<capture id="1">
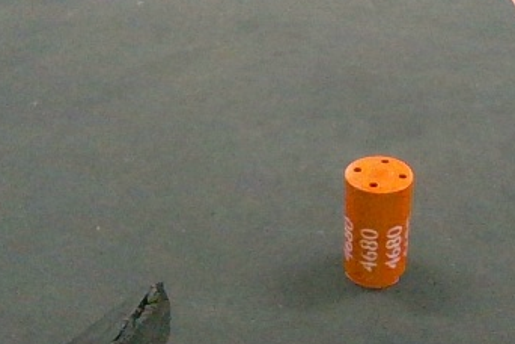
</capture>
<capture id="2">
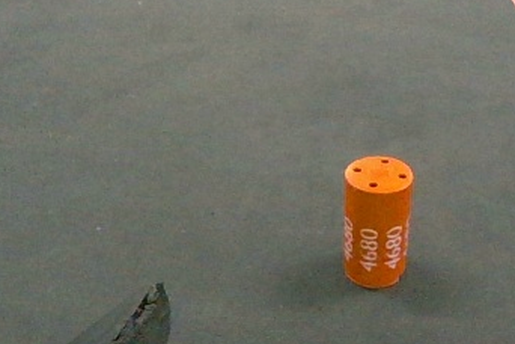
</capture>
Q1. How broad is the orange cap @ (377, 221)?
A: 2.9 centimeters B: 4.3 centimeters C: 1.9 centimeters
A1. B

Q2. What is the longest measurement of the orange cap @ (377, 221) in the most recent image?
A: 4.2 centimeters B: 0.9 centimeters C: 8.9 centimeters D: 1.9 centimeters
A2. C

